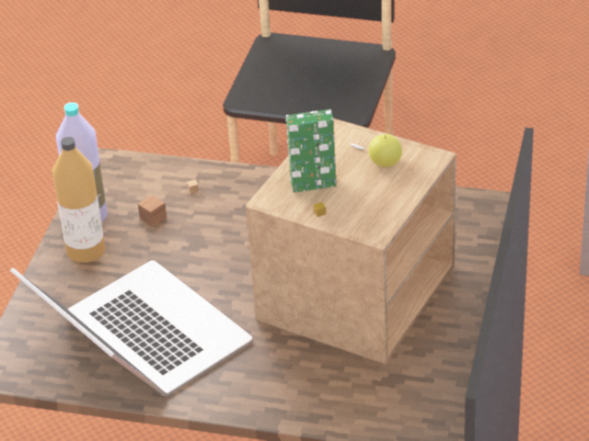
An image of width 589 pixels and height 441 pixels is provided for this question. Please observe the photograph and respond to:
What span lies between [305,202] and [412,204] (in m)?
0.219

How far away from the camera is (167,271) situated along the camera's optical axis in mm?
3856

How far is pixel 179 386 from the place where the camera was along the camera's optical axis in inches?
141.03

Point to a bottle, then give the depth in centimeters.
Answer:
(78, 204), 380.4 centimeters

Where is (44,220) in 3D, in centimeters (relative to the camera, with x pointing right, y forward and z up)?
(-77.8, 541.3, -0.1)

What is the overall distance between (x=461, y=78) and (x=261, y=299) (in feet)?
7.808

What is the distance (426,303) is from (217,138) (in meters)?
2.075

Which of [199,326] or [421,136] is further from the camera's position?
[421,136]

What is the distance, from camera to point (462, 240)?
12.817ft

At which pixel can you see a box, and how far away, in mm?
[311, 151], 3504 mm

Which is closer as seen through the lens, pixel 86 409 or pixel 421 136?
pixel 86 409

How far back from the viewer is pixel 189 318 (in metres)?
3.735

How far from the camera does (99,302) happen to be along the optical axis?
12.426 ft

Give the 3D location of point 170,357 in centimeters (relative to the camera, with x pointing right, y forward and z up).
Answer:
(-25.9, 364.3, -28.8)

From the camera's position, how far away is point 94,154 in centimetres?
390.1

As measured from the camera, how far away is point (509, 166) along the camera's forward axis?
5507 mm

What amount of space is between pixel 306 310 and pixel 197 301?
272 mm

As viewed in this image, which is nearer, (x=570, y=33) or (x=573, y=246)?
(x=573, y=246)

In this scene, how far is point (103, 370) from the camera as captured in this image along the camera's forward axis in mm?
3642
